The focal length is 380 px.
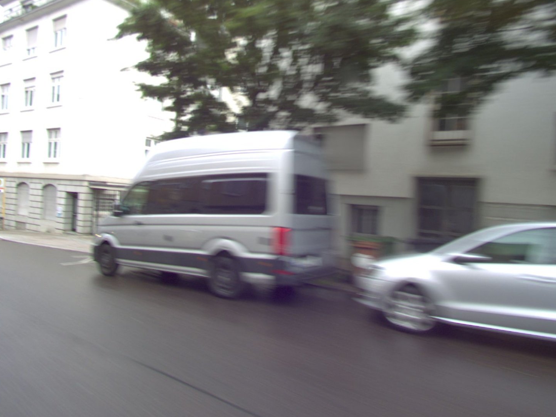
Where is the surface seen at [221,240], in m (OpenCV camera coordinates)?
(-0.96, 0.53, 6.53)

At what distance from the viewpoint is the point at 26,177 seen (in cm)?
2450

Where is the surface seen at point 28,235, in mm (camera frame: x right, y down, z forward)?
(-13792, 1484, 20645)

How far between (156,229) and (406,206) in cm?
733

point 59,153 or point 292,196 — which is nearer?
point 292,196

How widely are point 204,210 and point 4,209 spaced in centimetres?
2550

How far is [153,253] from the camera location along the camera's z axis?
7482 mm

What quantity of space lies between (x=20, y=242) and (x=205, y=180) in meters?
14.0

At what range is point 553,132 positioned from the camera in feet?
31.2

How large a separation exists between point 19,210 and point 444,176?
26.7 meters

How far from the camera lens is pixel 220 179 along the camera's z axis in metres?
6.61

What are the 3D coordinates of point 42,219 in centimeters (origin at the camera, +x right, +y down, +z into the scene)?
(-1500, 67, 2376)

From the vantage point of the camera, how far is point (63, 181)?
22285 mm

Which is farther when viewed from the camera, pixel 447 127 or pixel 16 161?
pixel 16 161

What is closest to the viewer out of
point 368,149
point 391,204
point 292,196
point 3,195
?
point 292,196

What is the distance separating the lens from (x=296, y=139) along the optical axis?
630 cm

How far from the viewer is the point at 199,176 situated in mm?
6958

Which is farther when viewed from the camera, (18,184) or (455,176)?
(18,184)

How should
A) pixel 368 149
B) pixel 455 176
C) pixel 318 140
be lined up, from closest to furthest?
1. pixel 318 140
2. pixel 455 176
3. pixel 368 149

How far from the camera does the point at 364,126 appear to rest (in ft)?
40.0

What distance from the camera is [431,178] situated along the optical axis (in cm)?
1125

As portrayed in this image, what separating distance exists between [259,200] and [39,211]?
75.3ft

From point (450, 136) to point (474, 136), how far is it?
24.7 inches
